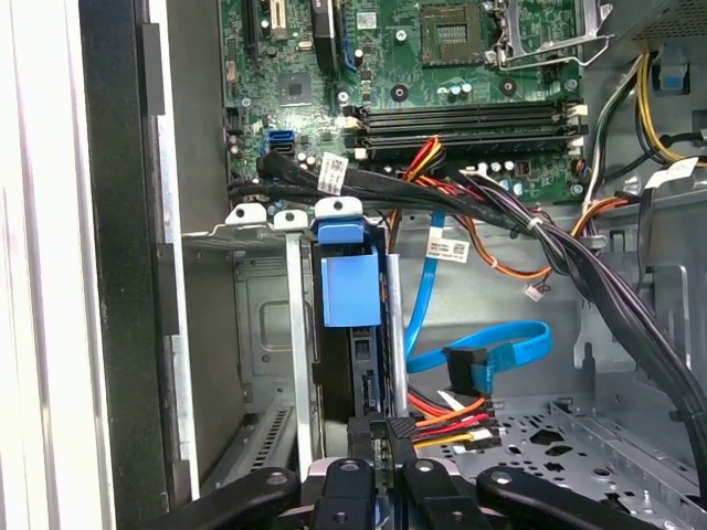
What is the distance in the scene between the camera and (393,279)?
17.3 cm

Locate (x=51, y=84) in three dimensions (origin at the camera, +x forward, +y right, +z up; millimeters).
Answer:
(143, -99, 61)

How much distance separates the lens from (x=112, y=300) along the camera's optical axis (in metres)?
0.145

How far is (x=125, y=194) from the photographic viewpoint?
0.145 m

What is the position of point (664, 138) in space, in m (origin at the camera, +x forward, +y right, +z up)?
(0.307, 0.222, 0.093)

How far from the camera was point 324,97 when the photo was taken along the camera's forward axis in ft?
0.982

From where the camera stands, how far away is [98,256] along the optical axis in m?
0.145

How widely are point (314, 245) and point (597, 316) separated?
0.191m

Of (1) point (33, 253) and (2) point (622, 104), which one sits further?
(2) point (622, 104)

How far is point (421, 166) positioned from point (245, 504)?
0.189 metres

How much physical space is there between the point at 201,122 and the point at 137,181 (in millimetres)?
111

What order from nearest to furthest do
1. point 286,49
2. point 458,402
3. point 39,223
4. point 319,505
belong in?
point 319,505 → point 39,223 → point 458,402 → point 286,49

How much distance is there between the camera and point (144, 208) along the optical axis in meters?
0.145

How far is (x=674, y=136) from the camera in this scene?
307 millimetres

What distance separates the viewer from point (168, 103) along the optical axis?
0.497 feet

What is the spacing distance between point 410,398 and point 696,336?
0.476 feet

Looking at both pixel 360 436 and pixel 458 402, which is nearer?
pixel 360 436

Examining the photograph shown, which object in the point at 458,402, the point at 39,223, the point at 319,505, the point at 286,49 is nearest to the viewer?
the point at 319,505

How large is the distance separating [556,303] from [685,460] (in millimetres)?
124

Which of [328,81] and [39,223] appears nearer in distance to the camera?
[39,223]

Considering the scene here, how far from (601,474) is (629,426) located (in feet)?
0.225

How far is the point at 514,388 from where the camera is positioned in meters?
0.320

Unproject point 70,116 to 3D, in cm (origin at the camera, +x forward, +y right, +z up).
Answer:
(14.3, -9.3, 5.1)
